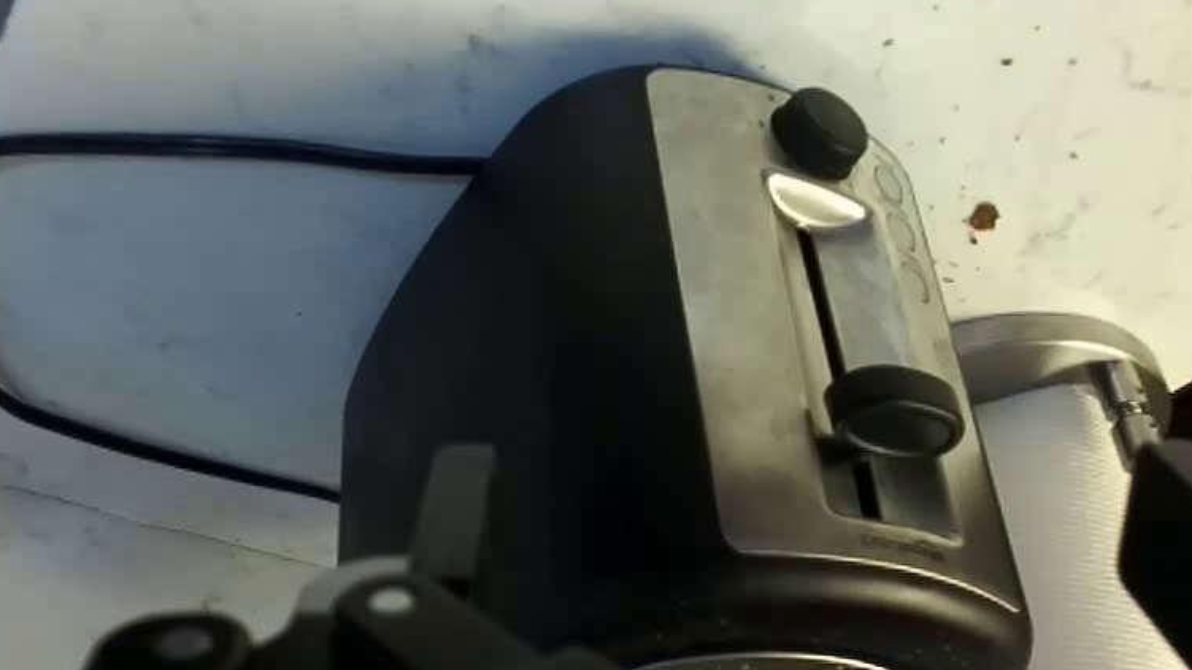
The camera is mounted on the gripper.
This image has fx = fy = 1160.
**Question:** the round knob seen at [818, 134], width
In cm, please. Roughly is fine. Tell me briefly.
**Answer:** For the round knob seen at [818, 134], the width is 3 centimeters.

